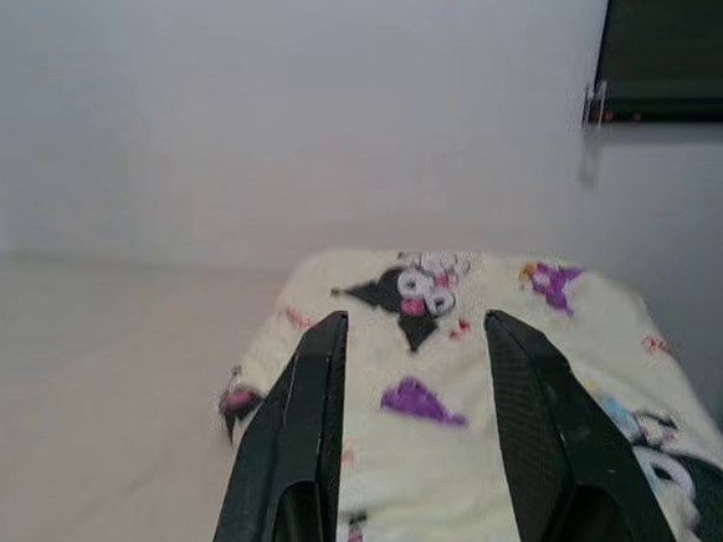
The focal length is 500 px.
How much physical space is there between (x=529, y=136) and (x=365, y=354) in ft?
1.68

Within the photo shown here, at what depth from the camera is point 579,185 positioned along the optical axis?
94.1 cm

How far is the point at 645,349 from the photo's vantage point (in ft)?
2.42

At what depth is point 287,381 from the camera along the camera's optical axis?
83 mm

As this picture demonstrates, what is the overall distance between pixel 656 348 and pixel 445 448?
1.436 ft

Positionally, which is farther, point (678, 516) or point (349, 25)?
point (349, 25)

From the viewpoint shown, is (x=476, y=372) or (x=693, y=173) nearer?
(x=476, y=372)

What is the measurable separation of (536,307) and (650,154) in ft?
1.20

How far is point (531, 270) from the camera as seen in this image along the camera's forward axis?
2.949ft

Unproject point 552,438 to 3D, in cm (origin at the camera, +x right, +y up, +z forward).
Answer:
(2.8, -2.5, 7.4)

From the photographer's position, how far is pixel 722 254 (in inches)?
37.04

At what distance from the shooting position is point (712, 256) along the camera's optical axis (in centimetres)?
94.6

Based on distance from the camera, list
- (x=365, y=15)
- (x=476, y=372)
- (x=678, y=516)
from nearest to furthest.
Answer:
(x=678, y=516)
(x=476, y=372)
(x=365, y=15)

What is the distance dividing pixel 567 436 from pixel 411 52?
0.91 metres

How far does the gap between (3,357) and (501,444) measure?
0.98m

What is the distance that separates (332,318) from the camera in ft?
0.34

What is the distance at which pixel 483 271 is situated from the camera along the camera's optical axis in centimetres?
90.5

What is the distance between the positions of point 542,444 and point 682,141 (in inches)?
39.76

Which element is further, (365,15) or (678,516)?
(365,15)

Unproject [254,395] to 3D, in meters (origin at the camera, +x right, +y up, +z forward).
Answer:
(-0.133, -0.154, 0.622)

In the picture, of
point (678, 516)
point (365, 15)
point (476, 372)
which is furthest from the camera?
point (365, 15)

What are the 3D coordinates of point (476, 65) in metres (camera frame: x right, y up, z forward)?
(0.204, 0.366, 0.882)

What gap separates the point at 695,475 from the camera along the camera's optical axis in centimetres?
53.9
